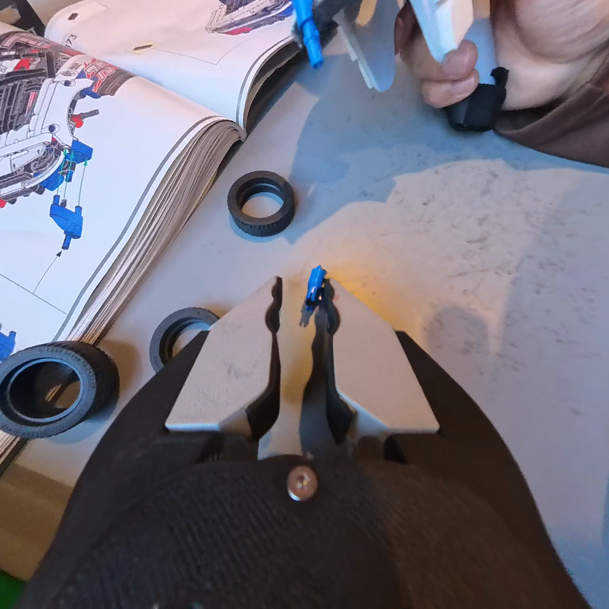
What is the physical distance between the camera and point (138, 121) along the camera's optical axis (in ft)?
0.49

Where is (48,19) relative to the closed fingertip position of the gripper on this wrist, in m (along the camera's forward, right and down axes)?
(0.078, -0.231, -0.242)

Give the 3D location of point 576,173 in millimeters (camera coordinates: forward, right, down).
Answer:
(183, 195, -94)

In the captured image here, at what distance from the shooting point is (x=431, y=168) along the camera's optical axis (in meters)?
0.19

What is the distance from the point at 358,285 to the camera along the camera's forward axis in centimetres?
16.2

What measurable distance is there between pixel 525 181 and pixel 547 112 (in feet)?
0.18

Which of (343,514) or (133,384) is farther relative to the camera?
(133,384)

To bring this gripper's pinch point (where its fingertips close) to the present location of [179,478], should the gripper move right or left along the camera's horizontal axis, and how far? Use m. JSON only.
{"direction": "left", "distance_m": 0.024}

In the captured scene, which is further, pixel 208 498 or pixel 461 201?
pixel 461 201

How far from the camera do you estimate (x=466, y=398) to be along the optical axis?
2.77 inches

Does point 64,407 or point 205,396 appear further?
point 64,407

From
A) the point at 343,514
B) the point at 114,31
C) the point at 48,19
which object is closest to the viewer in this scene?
the point at 343,514

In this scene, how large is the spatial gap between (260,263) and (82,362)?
4.11 inches

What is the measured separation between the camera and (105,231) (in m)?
0.14

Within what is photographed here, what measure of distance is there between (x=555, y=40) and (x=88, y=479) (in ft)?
0.89

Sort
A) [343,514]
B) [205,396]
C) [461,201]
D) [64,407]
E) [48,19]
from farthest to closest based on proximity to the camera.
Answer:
[48,19], [461,201], [64,407], [205,396], [343,514]

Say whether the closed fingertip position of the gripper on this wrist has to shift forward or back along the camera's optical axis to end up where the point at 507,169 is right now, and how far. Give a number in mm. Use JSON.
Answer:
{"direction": "forward", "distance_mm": 33}

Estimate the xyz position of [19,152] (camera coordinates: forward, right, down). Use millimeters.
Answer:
(148, -165, -88)

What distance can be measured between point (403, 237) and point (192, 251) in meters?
0.14

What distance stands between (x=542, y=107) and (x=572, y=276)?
12.6cm

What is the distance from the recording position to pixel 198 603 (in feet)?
0.12

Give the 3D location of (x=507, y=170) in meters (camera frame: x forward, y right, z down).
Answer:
(0.185, 0.147, -0.097)

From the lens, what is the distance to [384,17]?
0.425 feet

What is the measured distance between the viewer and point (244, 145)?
0.19 metres

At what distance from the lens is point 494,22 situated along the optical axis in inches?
6.09

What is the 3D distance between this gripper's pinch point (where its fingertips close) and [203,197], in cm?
9.6

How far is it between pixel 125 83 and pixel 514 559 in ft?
0.85
